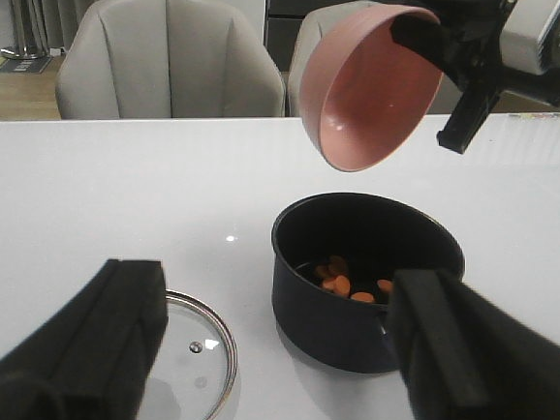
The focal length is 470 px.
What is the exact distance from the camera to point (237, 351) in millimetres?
428

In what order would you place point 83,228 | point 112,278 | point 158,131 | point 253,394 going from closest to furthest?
1. point 112,278
2. point 253,394
3. point 83,228
4. point 158,131

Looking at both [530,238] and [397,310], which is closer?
[397,310]

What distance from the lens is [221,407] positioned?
0.377 metres

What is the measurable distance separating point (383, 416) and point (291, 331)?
0.099 metres

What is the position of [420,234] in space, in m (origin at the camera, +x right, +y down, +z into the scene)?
(0.139, 0.024, 0.471)

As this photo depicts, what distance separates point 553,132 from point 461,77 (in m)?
0.745

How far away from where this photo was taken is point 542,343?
0.078 m

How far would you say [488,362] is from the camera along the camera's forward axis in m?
0.081

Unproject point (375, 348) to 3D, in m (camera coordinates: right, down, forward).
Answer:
(0.077, 0.111, 0.389)

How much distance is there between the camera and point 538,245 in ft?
1.981

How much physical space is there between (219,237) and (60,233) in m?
0.181

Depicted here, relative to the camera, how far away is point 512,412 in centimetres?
7.6

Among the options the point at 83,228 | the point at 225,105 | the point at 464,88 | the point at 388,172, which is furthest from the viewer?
the point at 225,105

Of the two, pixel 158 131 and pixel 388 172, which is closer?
pixel 388 172

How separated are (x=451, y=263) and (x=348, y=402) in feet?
0.487

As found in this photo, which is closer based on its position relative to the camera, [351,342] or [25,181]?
[351,342]

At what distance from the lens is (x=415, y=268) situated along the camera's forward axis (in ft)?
1.596

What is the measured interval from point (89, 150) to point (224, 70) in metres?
0.462

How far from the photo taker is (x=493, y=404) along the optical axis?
0.077 metres

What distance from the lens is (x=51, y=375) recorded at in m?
0.075

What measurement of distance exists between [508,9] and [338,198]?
0.241 m

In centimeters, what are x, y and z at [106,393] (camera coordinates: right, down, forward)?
(-2.7, 2.8, 7.5)
